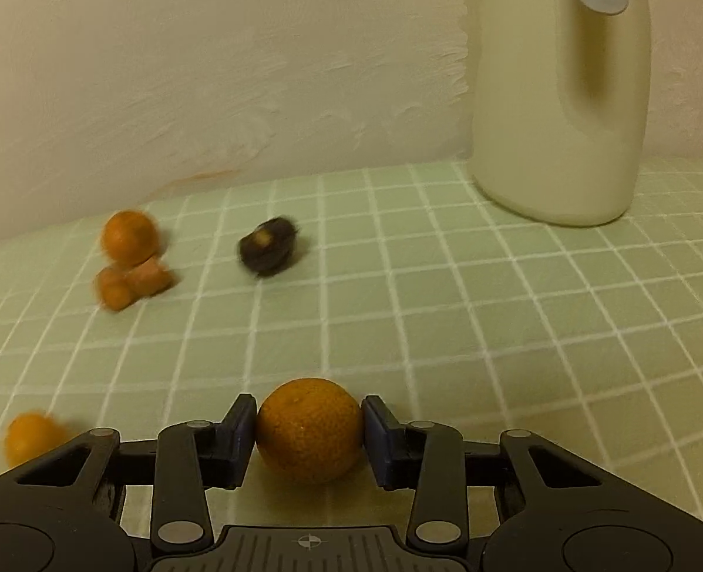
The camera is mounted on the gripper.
Point to a mandarin. Answer: (308, 429)
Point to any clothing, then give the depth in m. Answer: The camera can't see the clothing from here.
